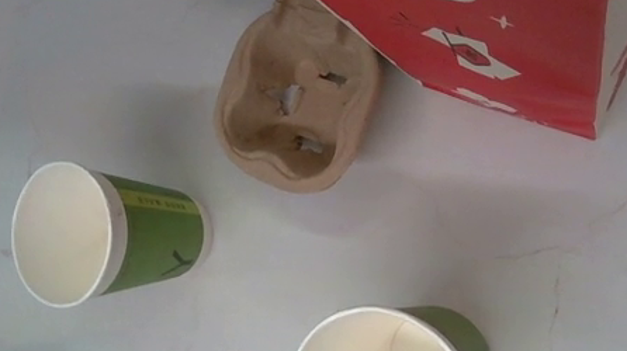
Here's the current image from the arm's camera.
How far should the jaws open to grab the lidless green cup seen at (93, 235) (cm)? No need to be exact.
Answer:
8 cm
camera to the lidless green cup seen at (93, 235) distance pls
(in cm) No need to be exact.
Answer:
39 cm
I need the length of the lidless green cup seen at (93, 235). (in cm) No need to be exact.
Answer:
12 cm
